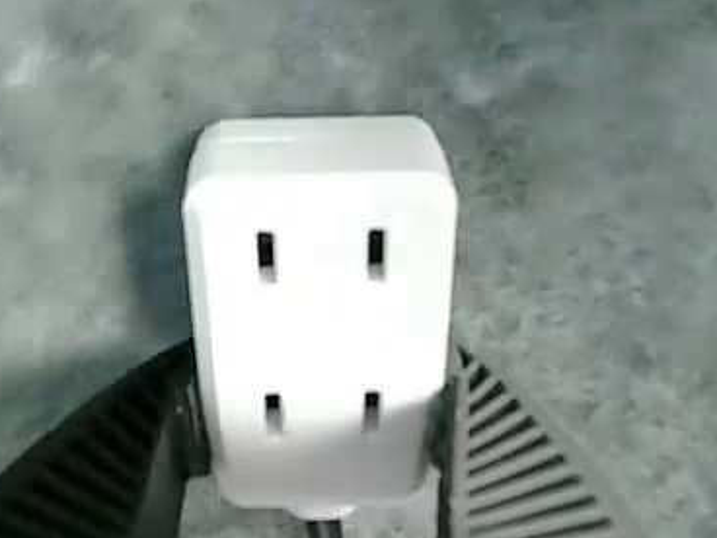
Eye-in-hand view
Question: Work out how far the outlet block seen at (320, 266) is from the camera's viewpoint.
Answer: 10.3 centimetres.

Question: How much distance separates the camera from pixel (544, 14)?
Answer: 10.6 centimetres.

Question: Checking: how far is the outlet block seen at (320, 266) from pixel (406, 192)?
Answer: 1.3 centimetres.

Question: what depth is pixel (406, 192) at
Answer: 9.8 centimetres.

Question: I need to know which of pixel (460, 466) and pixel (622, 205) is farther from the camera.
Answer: Pixel (622, 205).

